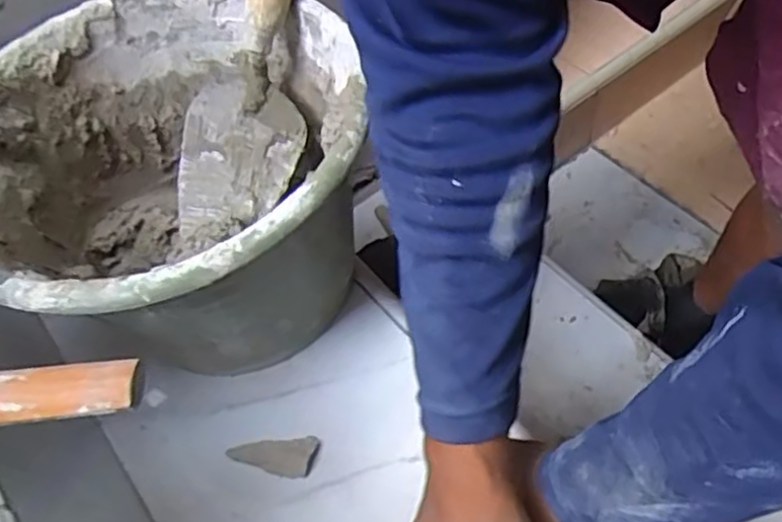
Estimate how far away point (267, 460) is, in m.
0.527
